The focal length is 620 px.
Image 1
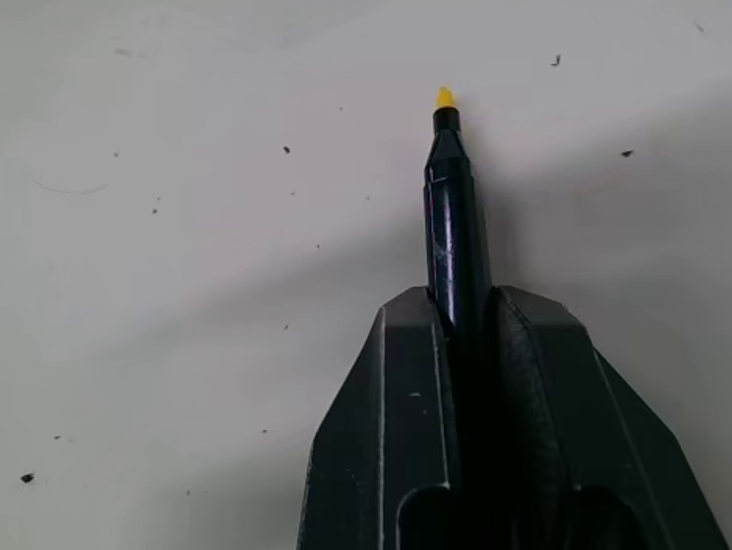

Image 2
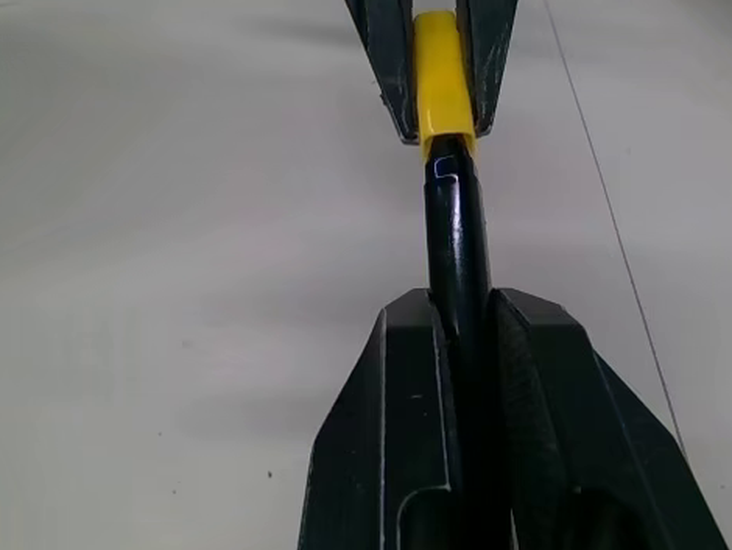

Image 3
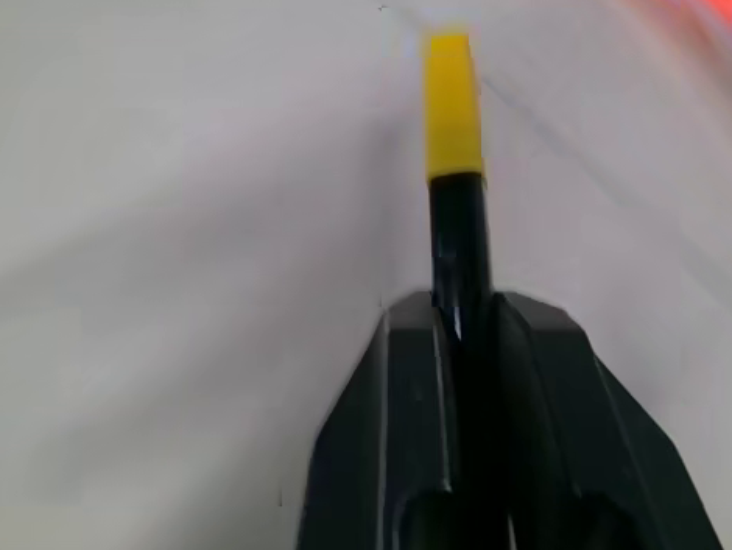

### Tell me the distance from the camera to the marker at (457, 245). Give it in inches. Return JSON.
{"answer_in": 3.8}

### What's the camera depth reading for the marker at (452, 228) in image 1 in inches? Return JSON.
{"answer_in": 3.9}

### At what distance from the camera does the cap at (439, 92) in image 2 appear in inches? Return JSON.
{"answer_in": 4.1}

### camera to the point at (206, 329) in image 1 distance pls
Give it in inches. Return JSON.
{"answer_in": 4.4}

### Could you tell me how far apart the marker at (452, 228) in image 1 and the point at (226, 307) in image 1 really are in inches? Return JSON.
{"answer_in": 1.8}

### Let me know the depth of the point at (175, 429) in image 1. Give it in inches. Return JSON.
{"answer_in": 4.1}

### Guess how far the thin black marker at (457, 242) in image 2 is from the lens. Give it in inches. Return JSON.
{"answer_in": 3.7}

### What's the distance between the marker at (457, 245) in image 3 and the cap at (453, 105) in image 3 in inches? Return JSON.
{"answer_in": 1.1}

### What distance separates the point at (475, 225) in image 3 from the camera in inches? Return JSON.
{"answer_in": 3.8}

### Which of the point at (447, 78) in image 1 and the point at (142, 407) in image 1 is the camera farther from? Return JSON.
{"answer": "point at (447, 78) in image 1"}

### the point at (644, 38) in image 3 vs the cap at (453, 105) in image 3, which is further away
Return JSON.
{"answer": "point at (644, 38) in image 3"}

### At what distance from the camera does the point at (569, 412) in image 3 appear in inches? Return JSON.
{"answer_in": 2.5}

